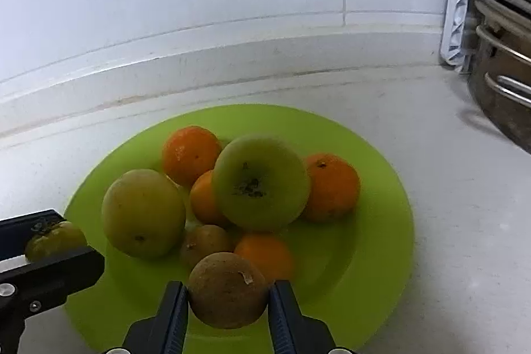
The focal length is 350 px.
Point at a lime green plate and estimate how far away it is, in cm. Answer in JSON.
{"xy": [353, 265], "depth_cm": 17.7}
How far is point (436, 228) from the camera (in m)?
0.20
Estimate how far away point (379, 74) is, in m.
0.34
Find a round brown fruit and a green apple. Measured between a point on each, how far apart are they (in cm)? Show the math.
Round brown fruit: pixel (227, 288), depth ≈ 11.2 cm
Green apple: pixel (262, 185), depth ≈ 16.1 cm
Gap across the image ≈ 3.8 cm
Depth gap = 16.1 - 11.2 = 4.9 cm
Distance = √(gap across the image² + depth gap²) = √(3.8² + 4.9²) = 6.2 cm
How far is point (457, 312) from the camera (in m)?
0.16
